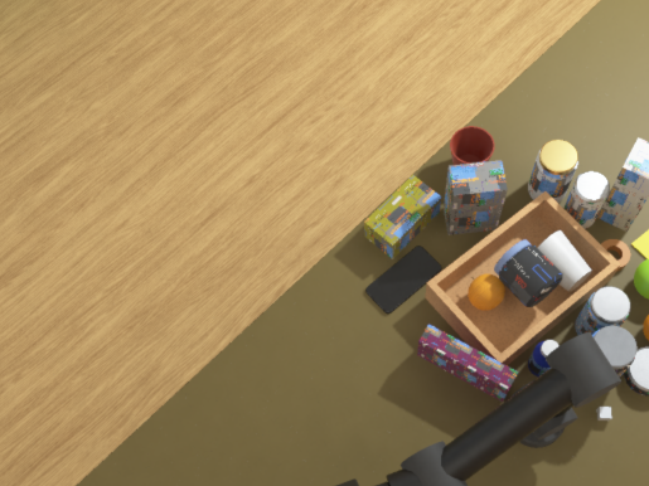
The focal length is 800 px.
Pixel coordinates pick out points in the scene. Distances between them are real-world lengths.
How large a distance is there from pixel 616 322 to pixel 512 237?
0.956 ft

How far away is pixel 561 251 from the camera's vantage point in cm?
145.7

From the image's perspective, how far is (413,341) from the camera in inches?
58.62

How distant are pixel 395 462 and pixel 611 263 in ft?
1.771

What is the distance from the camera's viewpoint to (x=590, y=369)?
3.678ft

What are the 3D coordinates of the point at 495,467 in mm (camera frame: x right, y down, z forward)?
(303, 398, 1377)

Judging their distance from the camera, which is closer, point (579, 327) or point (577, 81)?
point (579, 327)

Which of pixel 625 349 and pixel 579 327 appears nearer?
pixel 625 349

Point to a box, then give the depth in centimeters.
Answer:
(474, 197), 144.0 centimeters

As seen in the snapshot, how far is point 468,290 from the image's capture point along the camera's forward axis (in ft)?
4.867

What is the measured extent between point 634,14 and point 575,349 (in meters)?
0.977

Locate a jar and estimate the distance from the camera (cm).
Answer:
(553, 170), 147.1 cm

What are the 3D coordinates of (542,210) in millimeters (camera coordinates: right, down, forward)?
(428, -63, 1548)

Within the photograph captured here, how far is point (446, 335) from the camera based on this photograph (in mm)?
1400

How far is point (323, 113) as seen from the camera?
8.411 ft

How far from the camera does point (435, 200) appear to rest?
153.8 cm

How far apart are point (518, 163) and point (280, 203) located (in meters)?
0.965

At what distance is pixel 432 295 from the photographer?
1.471 m
